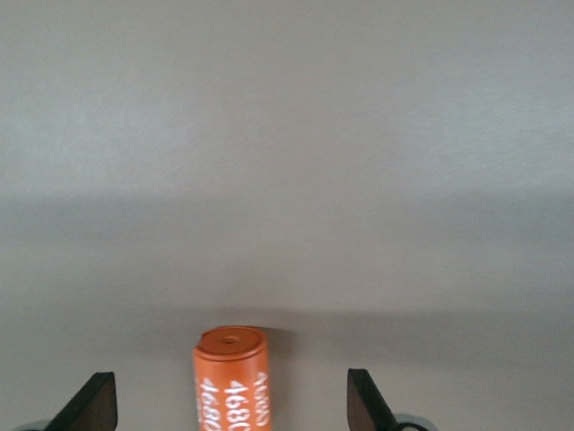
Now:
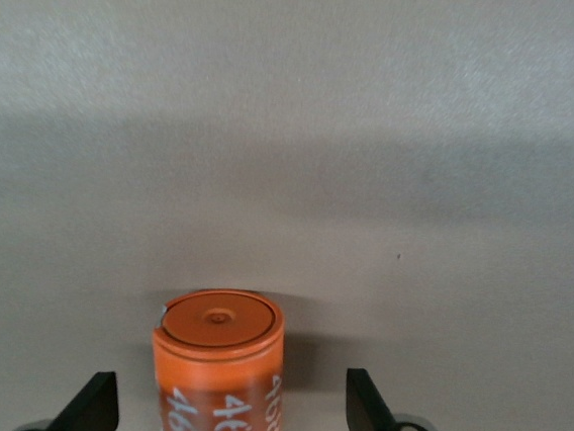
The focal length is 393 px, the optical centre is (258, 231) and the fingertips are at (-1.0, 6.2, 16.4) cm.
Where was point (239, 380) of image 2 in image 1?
[239, 372]
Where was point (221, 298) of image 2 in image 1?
[232, 331]
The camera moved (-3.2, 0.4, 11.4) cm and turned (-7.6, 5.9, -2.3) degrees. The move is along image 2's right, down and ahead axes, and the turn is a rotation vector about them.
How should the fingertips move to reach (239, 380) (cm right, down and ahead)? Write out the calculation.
Same point in image 1: (239, 372)
Lens distortion: small
With the camera's turn undone = (239, 372) rotated by (7.6, -5.9, 2.3) degrees = (195, 315)
Shift in y = 315 - 380 = -65 px
Pixels from centre = 315 - 231 = 84 px
Depth = (focal length · move down - pixels from centre · move ahead) / shift = (393 · 0.4 - 84 · 11.4) / (-65) = (157.2 - 957.6) / (-65) = -800.4 / (-65) = 12.3 cm
Right of the camera = (x - centre x) · depth / focal length = (239 - 258) · 12.3 / 393 = -0.6 cm
Down from the camera = (y - centre y) · depth / focal length = (380 - 231) · 12.3 / 393 = 4.7 cm
From the fingertips = (right, down, depth) - fingertips = (-0.6, 4.7, 12.3) - (-1.0, 6.2, 16.4) = (0.4, -1.5, -4.1) cm
Would the fingertips close on that exact spot? no
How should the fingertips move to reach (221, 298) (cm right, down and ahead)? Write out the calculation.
Same point in image 1: (232, 331)
Lens distortion: small
With the camera's turn undone = (232, 331) rotated by (7.6, -5.9, 2.3) degrees = (189, 276)
Shift in x = 189 - 221 = -32 px
Pixels from centre = 189 - 258 = -69 px
Depth = (focal length · move right - pixels from centre · move ahead) / shift = (393 · (-3.2) - (-69) · 11.4) / (-32) = (-1257.6 - (-786.6)) / (-32) = -471 / (-32) = 14.7 cm
Right of the camera = (x - centre x) · depth / focal length = (221 - 258) · 14.7 / 393 = -1.4 cm
Down from the camera = (y - centre y) · depth / focal length = (298 - 231) · 14.7 / 393 = 2.5 cm
From the fingertips = (right, down, depth) - fingertips = (-1.4, 2.5, 14.7) - (-1.0, 6.2, 16.4) = (-0.4, -3.7, -1.7) cm
Would the fingertips close on that exact spot? no
